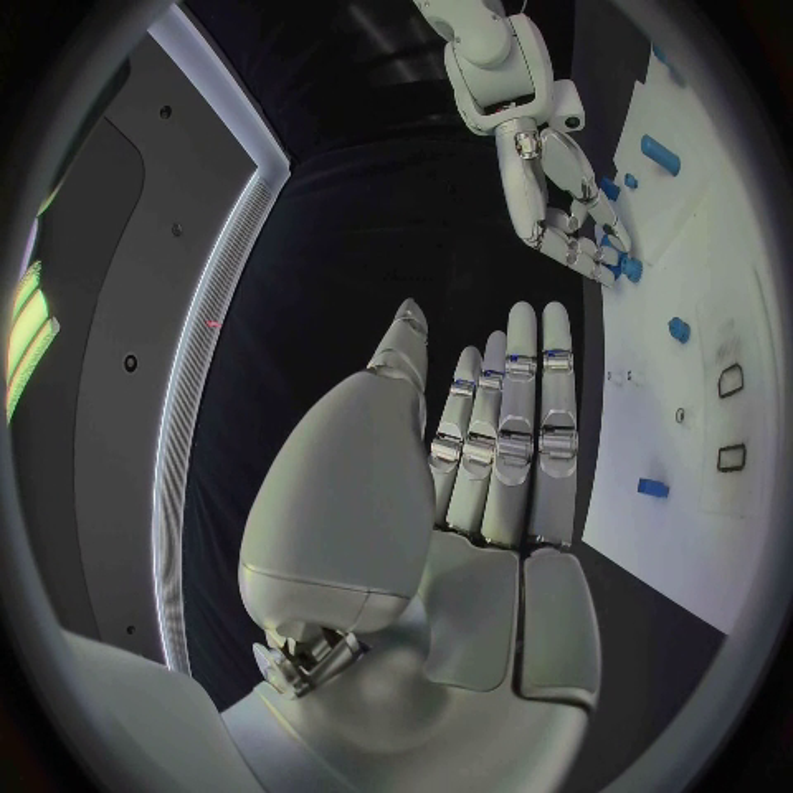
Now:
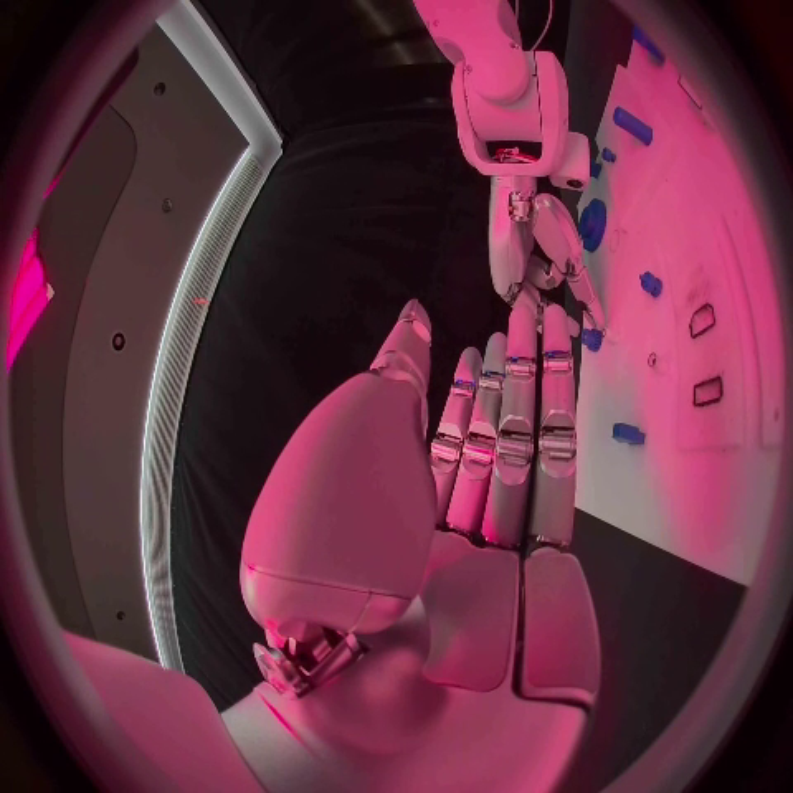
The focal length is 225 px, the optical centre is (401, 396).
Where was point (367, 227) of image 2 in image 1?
[378, 250]
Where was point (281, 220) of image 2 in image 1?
[291, 243]
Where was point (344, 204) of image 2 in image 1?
[354, 226]
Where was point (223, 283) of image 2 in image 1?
[235, 306]
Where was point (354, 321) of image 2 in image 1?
[367, 348]
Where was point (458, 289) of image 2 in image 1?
[472, 314]
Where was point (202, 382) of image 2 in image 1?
[214, 405]
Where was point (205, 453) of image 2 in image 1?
[218, 476]
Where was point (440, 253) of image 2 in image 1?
[453, 276]
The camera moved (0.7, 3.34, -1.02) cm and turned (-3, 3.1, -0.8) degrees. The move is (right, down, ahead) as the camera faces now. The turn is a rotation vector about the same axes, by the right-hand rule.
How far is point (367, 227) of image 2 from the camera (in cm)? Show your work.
Same point in image 1: (378, 250)
Lens distortion: too large to triangulate
Depth: about 74.0 cm
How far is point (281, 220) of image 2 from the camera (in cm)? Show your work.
Same point in image 1: (291, 243)
Lens distortion: too large to triangulate
Depth: about 88.9 cm
